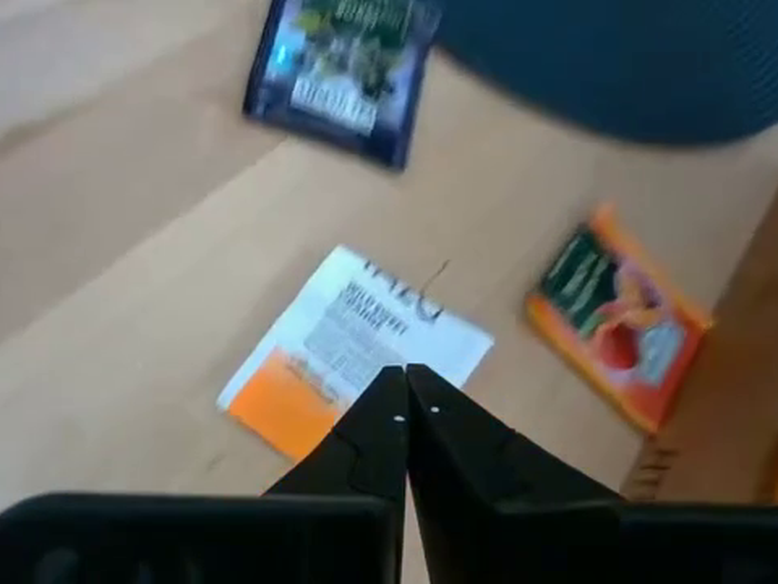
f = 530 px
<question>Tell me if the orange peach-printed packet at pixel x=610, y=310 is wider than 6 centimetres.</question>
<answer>yep</answer>
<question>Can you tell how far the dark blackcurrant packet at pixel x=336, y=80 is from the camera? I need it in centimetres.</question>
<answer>Looks like 19.5 centimetres.</answer>
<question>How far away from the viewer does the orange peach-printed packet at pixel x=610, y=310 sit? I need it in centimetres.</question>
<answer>Its depth is about 21.3 centimetres.</answer>
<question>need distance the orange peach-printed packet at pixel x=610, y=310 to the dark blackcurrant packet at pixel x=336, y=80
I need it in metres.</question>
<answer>About 0.142 metres.</answer>
